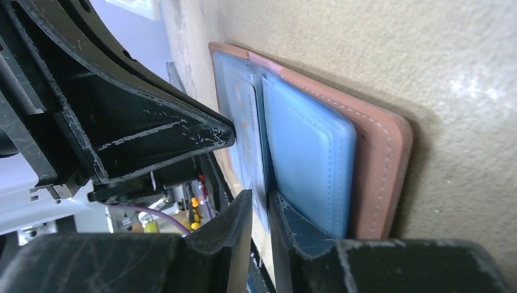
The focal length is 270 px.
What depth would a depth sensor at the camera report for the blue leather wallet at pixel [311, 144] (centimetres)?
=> 9.0 centimetres
